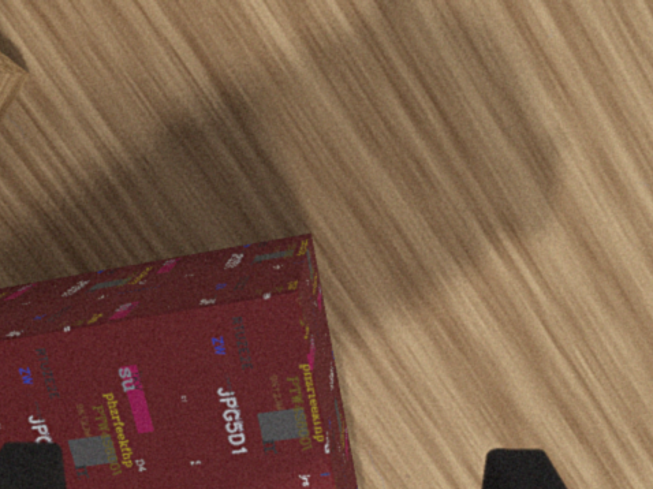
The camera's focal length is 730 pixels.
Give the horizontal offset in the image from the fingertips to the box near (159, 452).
Left by 3.5 centimeters

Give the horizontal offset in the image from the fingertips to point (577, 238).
Right by 10.8 centimeters

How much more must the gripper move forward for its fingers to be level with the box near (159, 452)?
8.4 centimeters

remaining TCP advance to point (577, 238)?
15.6 centimeters

